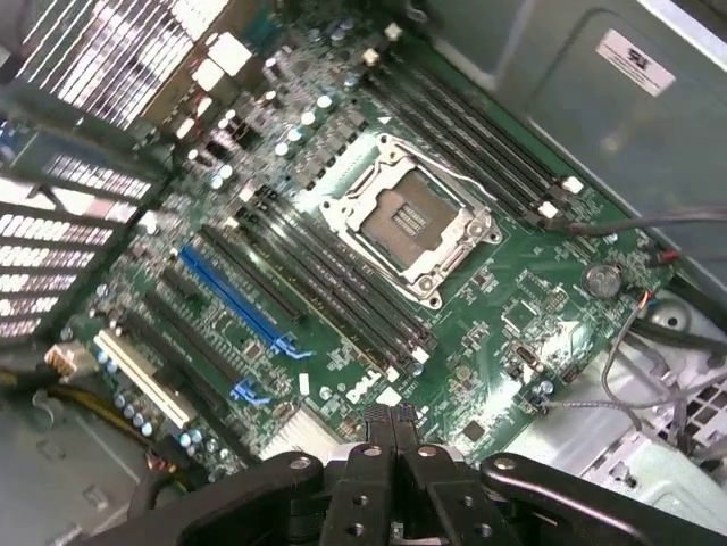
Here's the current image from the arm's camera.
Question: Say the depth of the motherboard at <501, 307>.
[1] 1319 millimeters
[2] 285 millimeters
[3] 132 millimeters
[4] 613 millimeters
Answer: [2]

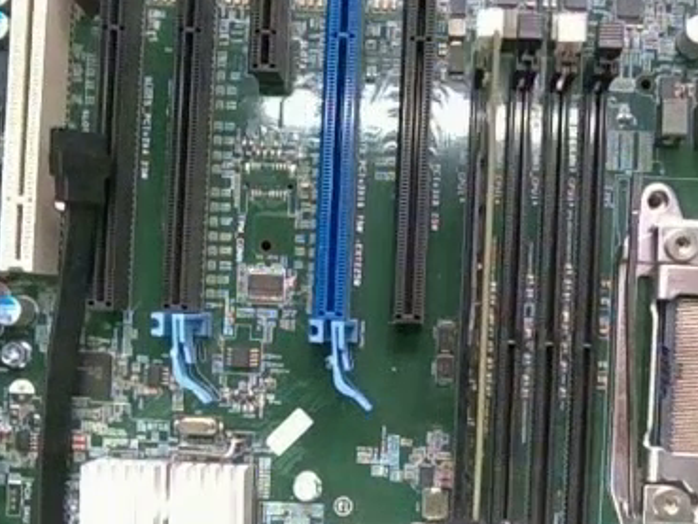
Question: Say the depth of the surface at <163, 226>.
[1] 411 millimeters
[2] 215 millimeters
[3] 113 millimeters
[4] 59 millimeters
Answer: [2]

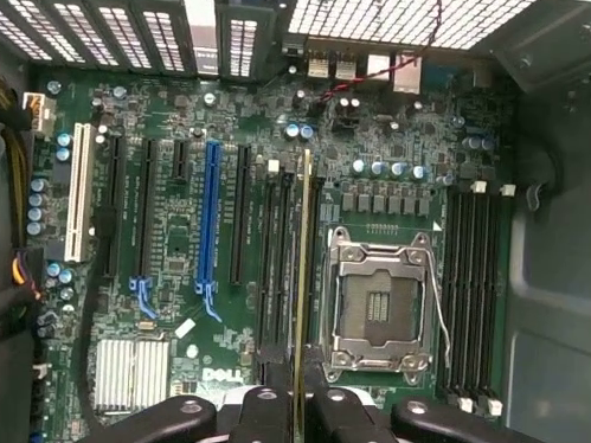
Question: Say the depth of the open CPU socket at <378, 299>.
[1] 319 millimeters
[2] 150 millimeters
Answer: [1]

